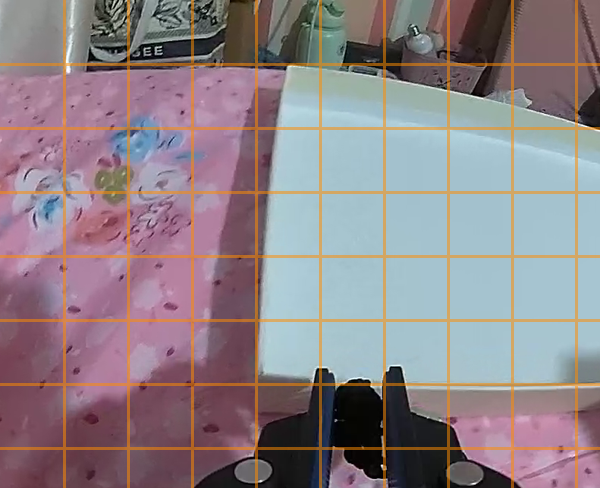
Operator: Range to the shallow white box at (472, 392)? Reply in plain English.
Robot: Measured from the camera, the shallow white box at (472, 392) is 17.0 cm away.
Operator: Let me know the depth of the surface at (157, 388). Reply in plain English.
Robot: The camera sees the surface at (157, 388) at a depth of 18.6 cm.
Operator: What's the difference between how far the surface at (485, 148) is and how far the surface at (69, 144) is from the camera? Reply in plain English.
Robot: The front-to-back separation from the surface at (69, 144) back to the surface at (485, 148) is 6.5 cm.
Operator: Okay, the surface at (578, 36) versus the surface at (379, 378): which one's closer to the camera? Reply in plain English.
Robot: From the camera's viewpoint, the closer of the surface at (578, 36) and the surface at (379, 378) is the surface at (379, 378).
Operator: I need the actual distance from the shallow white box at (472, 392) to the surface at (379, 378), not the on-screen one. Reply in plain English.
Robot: A straight line from the shallow white box at (472, 392) to the surface at (379, 378) would be 4.5 cm long.
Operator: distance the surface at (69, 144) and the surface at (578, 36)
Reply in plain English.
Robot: Measured in 3D, the distance from the surface at (69, 144) to the surface at (578, 36) is 109.9 cm.
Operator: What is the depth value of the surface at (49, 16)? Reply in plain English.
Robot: The camera's distance to the surface at (49, 16) comes out to 42.9 cm.
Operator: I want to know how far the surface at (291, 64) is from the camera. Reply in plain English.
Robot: The surface at (291, 64) has a depth from the camera of 106.4 cm.
